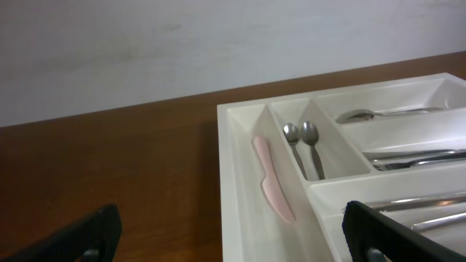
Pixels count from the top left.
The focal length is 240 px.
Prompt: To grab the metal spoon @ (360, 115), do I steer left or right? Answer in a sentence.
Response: The lateral correction needed for the metal spoon @ (360, 115) is to the right.

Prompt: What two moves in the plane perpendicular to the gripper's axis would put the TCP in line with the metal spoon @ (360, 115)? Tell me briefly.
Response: Move the gripper 0.230 m right and 0.090 m down.

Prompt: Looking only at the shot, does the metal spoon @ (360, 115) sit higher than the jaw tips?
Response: Yes.

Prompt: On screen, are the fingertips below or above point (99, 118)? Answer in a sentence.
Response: In the image, the fingertips are below point (99, 118).

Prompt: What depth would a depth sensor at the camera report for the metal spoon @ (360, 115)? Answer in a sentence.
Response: Measured from the camera, the metal spoon @ (360, 115) is 0.428 m away.

